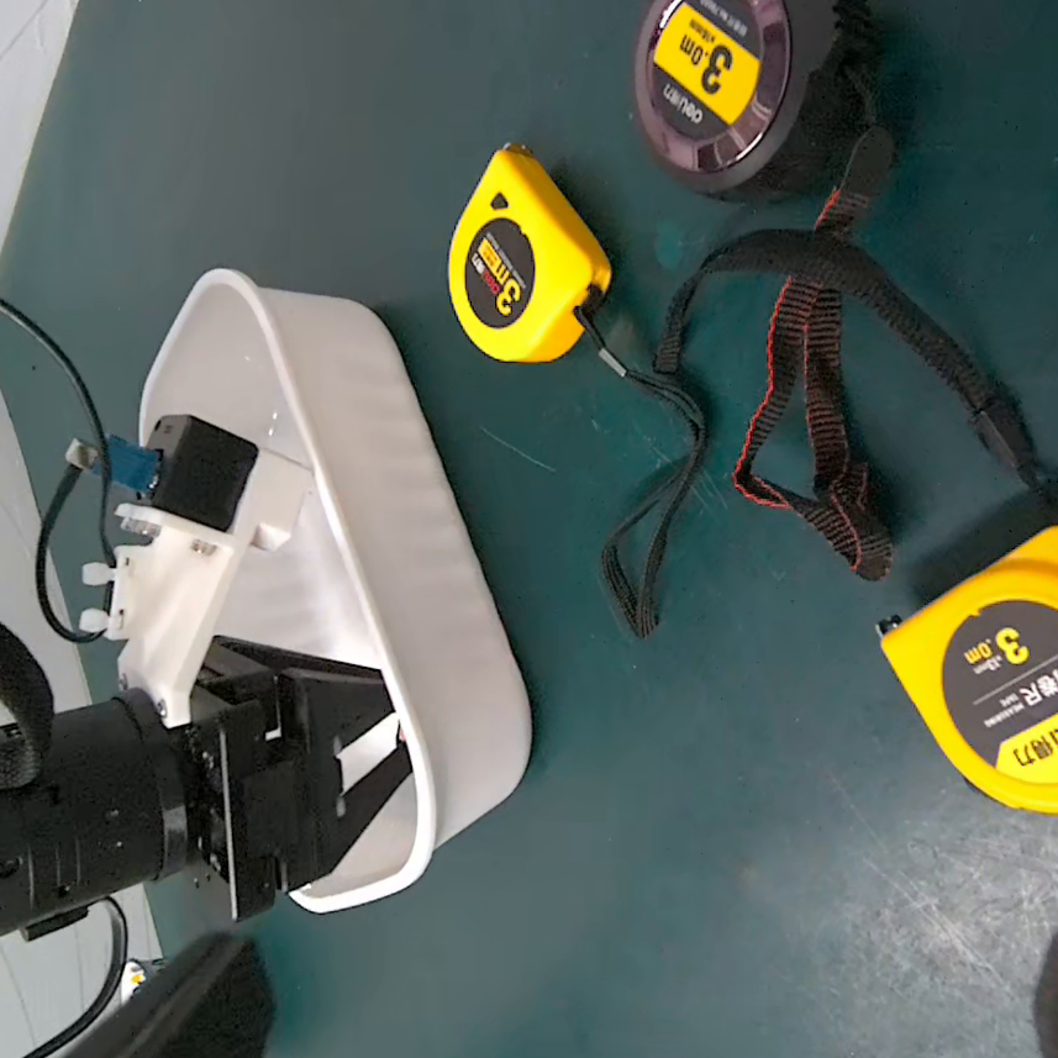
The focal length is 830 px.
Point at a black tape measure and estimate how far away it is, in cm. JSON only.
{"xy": [759, 38], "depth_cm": 20.2}
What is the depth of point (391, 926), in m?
0.447
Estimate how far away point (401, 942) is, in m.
0.442
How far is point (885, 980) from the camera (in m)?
0.255
